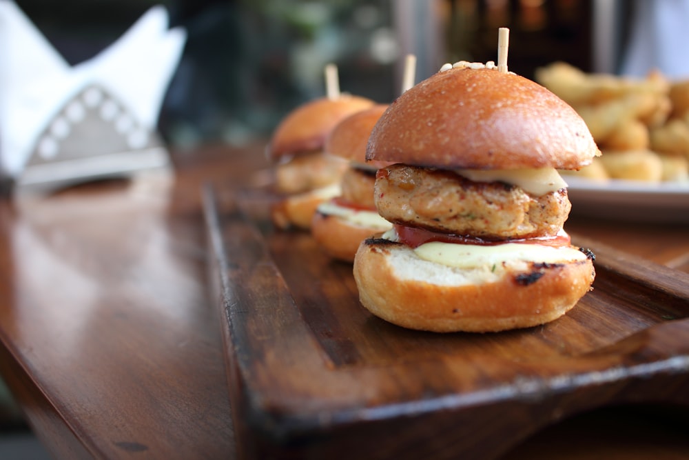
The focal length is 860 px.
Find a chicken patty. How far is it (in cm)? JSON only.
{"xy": [466, 204], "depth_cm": 24.5}
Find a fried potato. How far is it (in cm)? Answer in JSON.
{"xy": [595, 84], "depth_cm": 43.2}
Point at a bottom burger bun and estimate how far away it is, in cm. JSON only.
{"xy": [465, 290], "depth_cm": 24.0}
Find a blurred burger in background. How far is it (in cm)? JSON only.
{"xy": [308, 157], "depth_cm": 40.5}
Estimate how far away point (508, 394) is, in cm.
19.1
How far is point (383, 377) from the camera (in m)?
0.195
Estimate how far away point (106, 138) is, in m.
0.608
